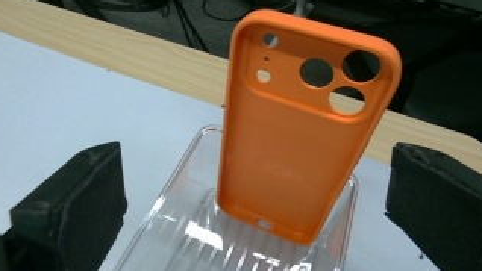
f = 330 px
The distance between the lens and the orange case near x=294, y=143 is 18.6 cm.
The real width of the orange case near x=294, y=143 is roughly 7.4 cm.
